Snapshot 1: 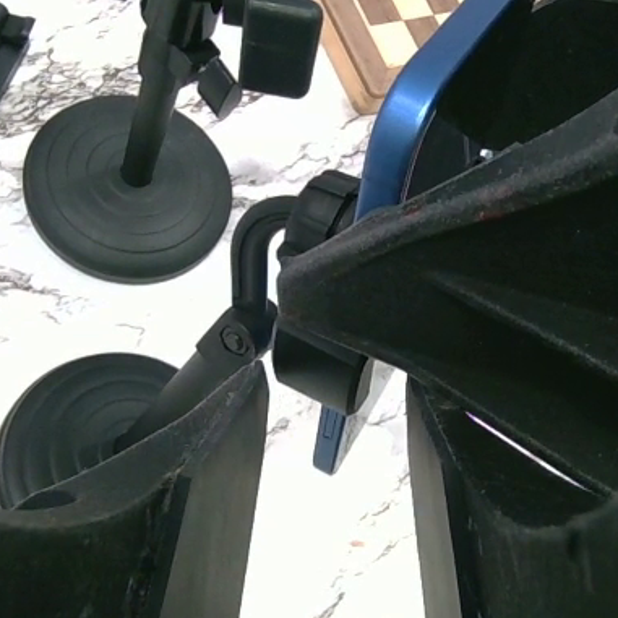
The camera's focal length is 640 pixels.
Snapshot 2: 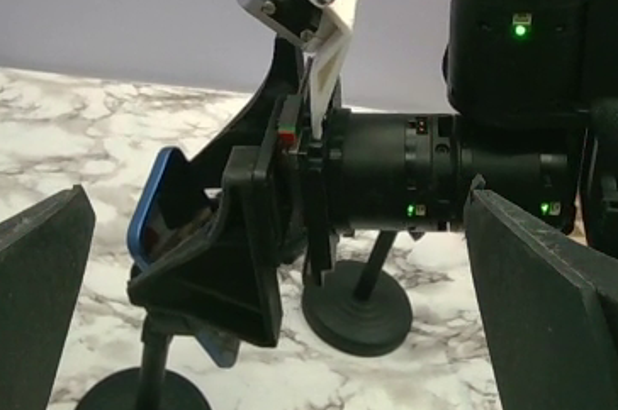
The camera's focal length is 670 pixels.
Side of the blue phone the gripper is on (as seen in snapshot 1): left
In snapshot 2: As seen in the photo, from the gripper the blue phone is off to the left.
